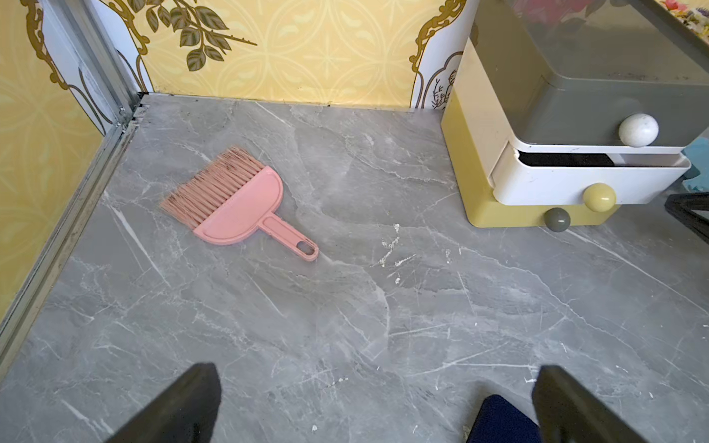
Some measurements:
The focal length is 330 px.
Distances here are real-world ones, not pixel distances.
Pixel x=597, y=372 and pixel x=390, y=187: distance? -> approximately 30.7 cm
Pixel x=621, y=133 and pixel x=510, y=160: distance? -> approximately 9.9 cm
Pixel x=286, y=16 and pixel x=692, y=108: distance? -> approximately 47.8 cm
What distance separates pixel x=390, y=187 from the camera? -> approximately 47.1 cm
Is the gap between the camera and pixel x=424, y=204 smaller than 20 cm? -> no
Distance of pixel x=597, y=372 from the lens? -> approximately 35.5 cm
